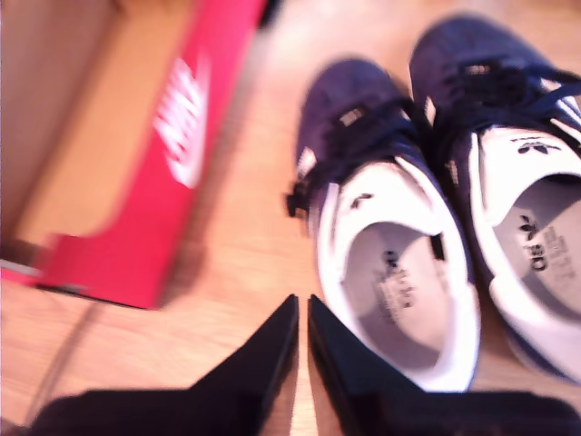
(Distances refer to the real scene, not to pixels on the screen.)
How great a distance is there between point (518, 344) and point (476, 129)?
123 mm

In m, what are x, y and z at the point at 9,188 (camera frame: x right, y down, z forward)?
(-0.289, -0.030, 0.419)

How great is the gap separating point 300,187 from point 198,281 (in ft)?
0.41

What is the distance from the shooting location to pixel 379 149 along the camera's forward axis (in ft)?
0.79

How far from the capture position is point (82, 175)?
1.399 feet

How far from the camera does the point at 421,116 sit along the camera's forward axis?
270 mm

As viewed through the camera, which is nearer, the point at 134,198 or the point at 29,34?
the point at 134,198

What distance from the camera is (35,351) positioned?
36.7cm

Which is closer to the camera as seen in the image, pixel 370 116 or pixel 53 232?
pixel 370 116

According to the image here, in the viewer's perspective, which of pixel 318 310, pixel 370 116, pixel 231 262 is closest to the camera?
pixel 318 310

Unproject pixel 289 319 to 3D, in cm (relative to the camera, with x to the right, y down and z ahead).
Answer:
(-0.2, 2.7, 11.1)

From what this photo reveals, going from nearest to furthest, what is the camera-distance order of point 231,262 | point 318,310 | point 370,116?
point 318,310 → point 370,116 → point 231,262

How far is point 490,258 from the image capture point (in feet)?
0.70

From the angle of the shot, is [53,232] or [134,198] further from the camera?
[53,232]

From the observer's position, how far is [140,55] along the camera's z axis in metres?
0.47

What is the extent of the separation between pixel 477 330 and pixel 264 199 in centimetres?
19.6

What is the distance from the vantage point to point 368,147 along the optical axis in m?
0.25

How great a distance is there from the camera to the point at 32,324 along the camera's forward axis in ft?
1.24

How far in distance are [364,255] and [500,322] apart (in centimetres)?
9.5

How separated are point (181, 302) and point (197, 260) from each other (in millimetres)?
36

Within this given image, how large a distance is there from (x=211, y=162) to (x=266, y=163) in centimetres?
5.5

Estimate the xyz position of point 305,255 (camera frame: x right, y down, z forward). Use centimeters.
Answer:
(0.8, 2.9, 32.0)

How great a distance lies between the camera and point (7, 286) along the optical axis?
40.6 cm
